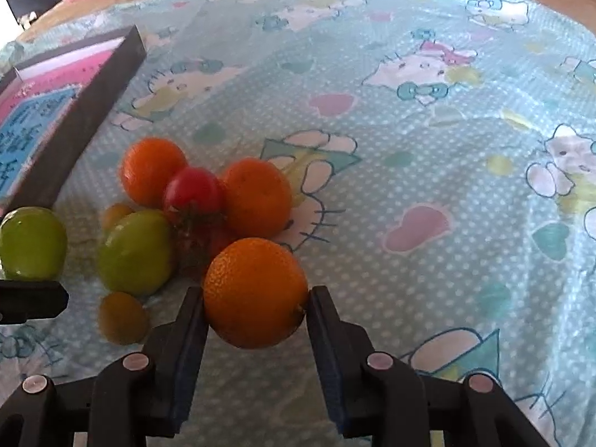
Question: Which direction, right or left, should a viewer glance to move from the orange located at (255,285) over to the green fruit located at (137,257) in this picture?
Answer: left

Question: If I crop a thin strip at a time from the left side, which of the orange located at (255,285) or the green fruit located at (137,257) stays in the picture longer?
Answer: the orange

